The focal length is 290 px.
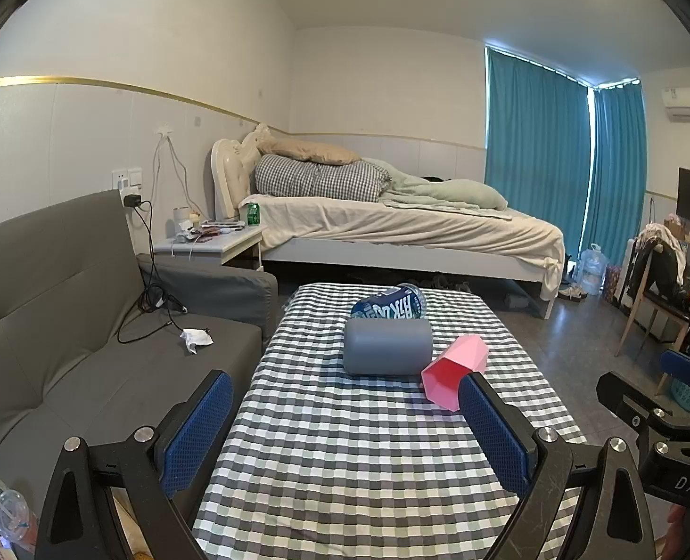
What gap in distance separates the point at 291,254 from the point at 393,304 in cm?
126.1

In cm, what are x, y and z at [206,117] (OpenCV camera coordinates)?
(-78.3, -93.4, 133.2)

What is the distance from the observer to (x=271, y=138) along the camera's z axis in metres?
2.008

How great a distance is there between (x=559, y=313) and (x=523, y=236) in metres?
0.761

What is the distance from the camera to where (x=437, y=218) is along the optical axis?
4.886 feet

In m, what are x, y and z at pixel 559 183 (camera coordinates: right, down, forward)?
(2.512, -1.170, 2.591)

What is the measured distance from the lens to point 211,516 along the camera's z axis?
15.3 centimetres

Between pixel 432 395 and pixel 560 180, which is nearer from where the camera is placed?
pixel 432 395

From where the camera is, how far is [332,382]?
0.333 m

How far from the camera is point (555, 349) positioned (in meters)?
1.257

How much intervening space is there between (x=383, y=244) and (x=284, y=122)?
1.906 metres

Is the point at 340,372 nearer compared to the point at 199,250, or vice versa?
the point at 340,372

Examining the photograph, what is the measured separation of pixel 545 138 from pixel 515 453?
3685mm

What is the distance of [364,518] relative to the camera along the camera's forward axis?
16.9cm

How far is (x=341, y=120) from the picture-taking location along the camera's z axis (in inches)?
104.75

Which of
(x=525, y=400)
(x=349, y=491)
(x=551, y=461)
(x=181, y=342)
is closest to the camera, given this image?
(x=551, y=461)

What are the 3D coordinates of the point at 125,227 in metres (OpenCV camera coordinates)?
(-0.761, -0.191, 0.784)

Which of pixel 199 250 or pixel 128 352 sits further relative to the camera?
pixel 199 250

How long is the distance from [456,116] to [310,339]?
306.3 centimetres

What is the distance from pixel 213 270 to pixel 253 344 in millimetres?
285

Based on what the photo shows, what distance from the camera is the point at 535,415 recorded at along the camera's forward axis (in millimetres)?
265

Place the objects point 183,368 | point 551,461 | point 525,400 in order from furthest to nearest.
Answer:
point 183,368 > point 525,400 > point 551,461

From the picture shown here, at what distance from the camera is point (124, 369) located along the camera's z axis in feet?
1.848
